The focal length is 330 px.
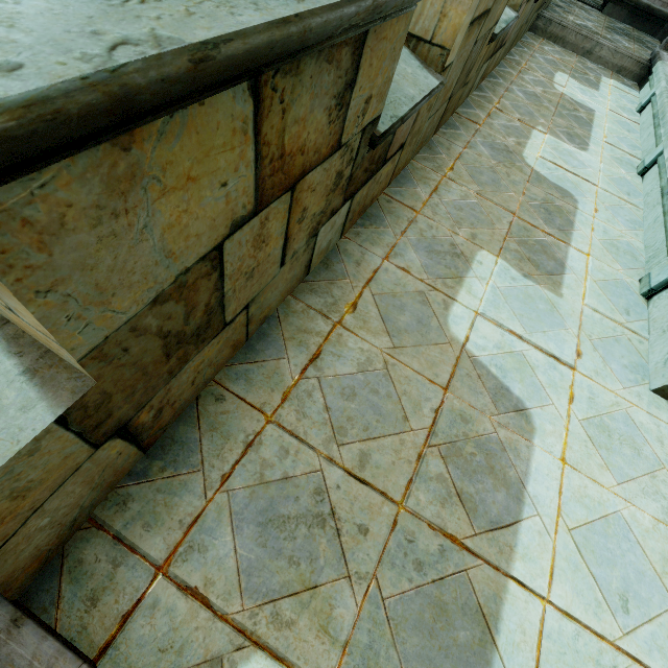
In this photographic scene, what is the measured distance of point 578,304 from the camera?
3438mm

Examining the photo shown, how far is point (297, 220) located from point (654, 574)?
10.6 feet

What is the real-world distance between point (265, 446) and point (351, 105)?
199 centimetres

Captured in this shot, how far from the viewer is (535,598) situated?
77.4 inches

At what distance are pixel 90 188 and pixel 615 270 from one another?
4.99 metres

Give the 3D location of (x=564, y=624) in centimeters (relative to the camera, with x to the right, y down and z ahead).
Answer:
(134, 169, 194)

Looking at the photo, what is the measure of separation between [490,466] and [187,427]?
202 centimetres

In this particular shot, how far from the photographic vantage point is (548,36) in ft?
29.0

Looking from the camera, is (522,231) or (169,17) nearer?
(169,17)

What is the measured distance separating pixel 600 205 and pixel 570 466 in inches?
162

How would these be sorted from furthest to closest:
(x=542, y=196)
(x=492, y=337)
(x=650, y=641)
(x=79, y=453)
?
1. (x=542, y=196)
2. (x=492, y=337)
3. (x=650, y=641)
4. (x=79, y=453)

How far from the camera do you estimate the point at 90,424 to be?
128 centimetres

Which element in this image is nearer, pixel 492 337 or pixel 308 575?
pixel 308 575

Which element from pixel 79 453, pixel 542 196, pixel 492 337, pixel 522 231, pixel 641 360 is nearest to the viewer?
pixel 79 453

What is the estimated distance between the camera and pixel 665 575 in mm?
2189

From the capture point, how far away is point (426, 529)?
2027 mm

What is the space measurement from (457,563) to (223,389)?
176cm

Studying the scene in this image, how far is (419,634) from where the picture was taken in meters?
1.76

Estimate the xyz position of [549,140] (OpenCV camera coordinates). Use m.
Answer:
(3.51, -3.16, 5.45)

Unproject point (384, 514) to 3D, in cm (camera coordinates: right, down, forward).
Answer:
(30, 108, 201)

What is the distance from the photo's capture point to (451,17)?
9.29ft

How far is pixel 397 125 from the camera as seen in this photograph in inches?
98.6

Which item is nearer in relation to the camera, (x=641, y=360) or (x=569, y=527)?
(x=569, y=527)
